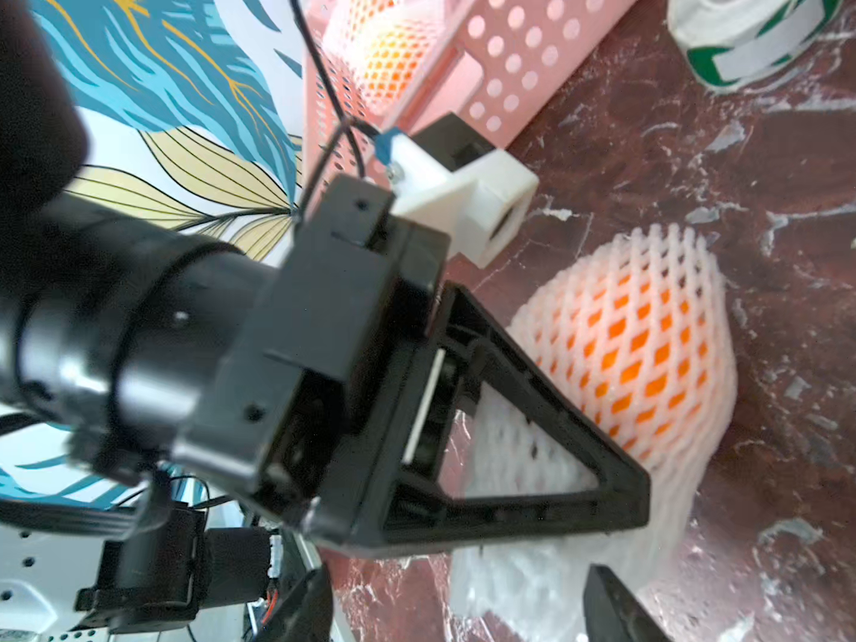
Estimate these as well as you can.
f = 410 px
[request] The orange seen at <638, 351> is the goal: which vertical direction on screen gets the tape roll seen at <745, 37> there?
[reply] down
[request] For the gripper to distance itself from the orange seen at <638, 351>, does it need to move left or right?
[reply] left
[request] Seen in this image, does the tape roll seen at <745, 37> lie right or left of the gripper?
[reply] right
[request] Is a 4 inches forward movement of the gripper going to undershoot the orange seen at <638, 351> with the fingertips?
[reply] nope
